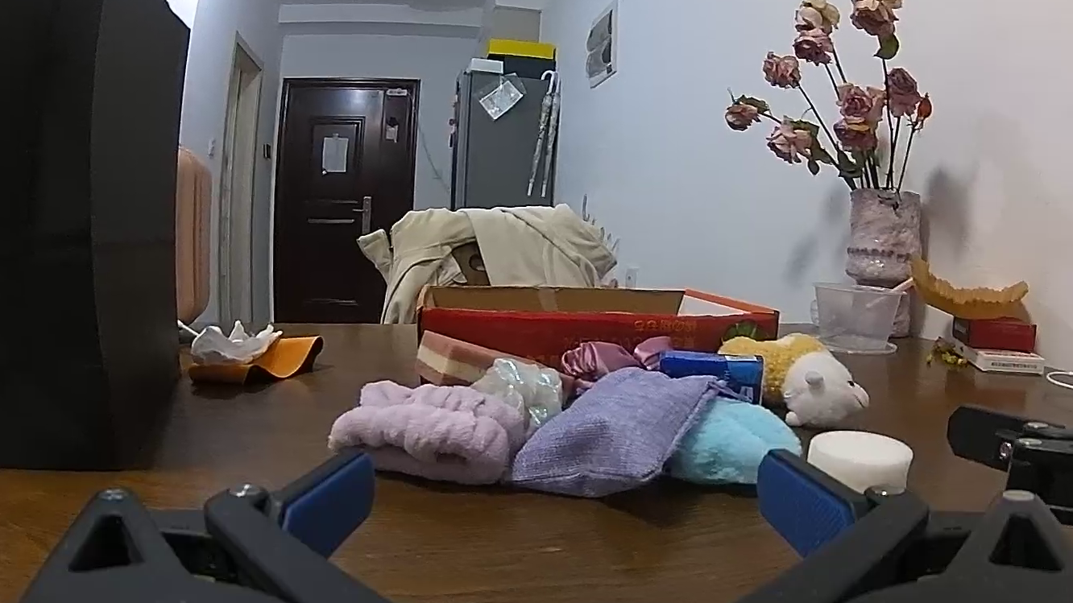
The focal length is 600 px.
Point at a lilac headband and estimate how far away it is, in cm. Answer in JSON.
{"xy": [431, 427], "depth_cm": 30.0}
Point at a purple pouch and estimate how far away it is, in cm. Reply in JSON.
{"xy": [612, 435], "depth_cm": 29.4}
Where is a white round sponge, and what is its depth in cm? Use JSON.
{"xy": [862, 459], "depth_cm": 27.8}
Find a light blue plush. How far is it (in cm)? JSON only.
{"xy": [733, 443], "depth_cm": 31.4}
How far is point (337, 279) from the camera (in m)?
4.77
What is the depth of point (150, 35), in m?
0.33
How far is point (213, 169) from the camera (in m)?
3.01
